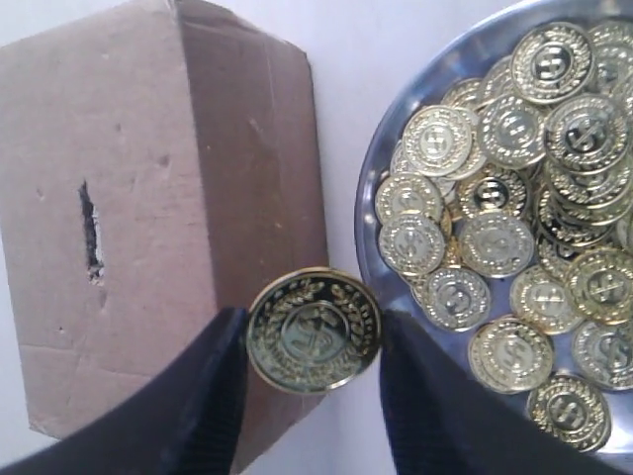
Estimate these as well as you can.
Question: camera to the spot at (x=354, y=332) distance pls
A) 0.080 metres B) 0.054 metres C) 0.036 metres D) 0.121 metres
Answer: D

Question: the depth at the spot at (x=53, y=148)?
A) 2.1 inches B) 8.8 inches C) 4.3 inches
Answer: B

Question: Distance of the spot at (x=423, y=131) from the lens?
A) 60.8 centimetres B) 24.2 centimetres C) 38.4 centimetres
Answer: B

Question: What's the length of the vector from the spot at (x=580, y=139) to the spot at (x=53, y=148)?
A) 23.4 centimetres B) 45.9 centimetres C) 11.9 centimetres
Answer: A

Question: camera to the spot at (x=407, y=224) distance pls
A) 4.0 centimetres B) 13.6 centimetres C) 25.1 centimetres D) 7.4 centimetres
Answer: C

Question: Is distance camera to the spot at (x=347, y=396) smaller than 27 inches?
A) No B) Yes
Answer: B

